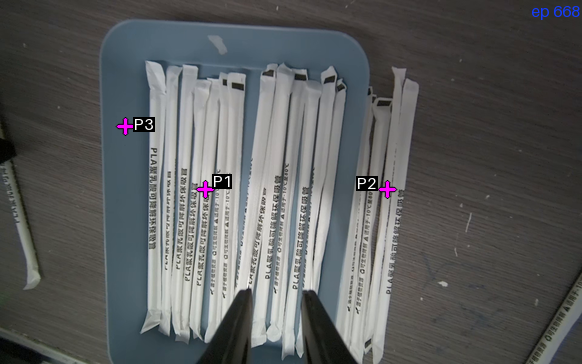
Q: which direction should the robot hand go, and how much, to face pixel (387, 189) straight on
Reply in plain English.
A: 0.087 m to the right and 0.006 m up, then it's aligned.
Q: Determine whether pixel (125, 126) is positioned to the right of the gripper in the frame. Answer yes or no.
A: no
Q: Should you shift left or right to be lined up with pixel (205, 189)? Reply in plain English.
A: Looks like left.
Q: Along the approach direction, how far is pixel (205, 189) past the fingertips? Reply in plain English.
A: 0.097 m from the fingertips.
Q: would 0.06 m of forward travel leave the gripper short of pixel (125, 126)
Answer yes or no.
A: yes
